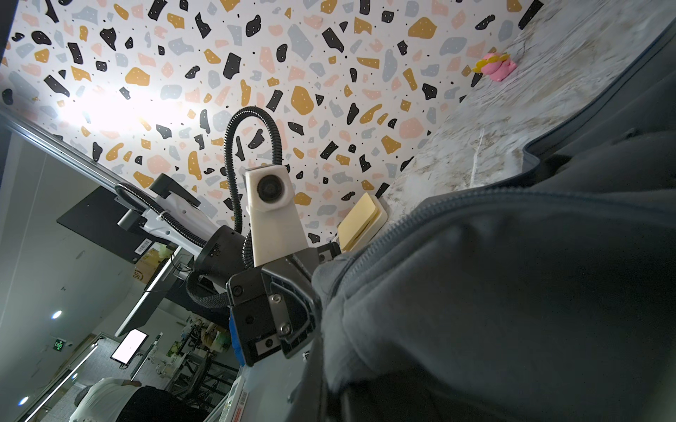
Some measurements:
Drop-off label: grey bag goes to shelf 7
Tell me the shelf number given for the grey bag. Shelf 7
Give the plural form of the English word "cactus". Cacti (or cactuses)
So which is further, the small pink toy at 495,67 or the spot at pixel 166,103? The spot at pixel 166,103
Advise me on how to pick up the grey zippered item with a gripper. Pinch a fold of the fabric firmly and lift slowly, keeping the jaws from snagging the zip.
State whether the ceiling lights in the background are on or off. On
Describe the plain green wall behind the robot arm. It isn't plain green; it's white with multicoloured speckles.
